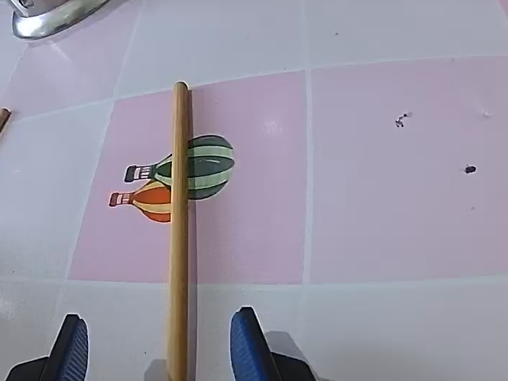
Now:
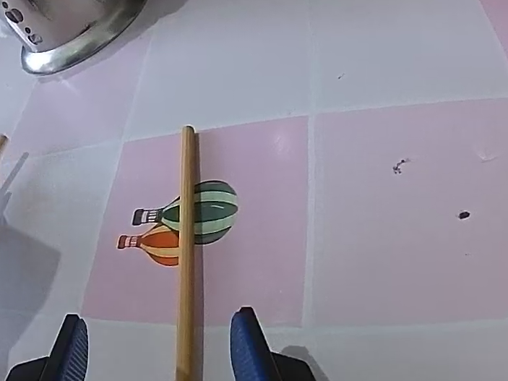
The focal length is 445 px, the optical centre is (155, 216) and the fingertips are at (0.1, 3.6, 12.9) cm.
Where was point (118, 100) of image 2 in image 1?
[109, 60]
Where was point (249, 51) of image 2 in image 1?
[244, 10]
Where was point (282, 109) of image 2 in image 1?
[277, 65]
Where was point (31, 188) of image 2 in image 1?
[19, 151]
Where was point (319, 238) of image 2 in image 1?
[315, 193]
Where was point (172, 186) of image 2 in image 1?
[165, 142]
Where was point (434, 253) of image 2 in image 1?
[434, 206]
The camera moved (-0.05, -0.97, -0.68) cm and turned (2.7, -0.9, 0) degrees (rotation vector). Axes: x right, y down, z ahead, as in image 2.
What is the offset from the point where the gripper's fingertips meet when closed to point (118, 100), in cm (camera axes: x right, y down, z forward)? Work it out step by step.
Match in image 1: (109, 60)
Lens distortion: too large to triangulate
Depth ≈ 25.7 cm
Right of the camera ≈ -2.2 cm
Down from the camera ≈ -6.9 cm
Offset = (right, down, depth) − fingertips = (-2.2, -6.9, 25.7) − (0.1, 3.6, 12.9) = (-2.3, -10.5, 12.8) cm
If I closed now, would that point be between the fingertips? no
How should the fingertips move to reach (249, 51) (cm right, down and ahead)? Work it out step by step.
Match in image 1: (244, 10)
Lens distortion: too large to triangulate
Depth ≈ 22.4 cm
Right of the camera ≈ 5.1 cm
Down from the camera ≈ -8.9 cm
Offset = (right, down, depth) − fingertips = (5.1, -8.9, 22.4) − (0.1, 3.6, 12.9) = (5.0, -12.5, 9.5) cm
If I closed now, would that point be between the fingertips? no
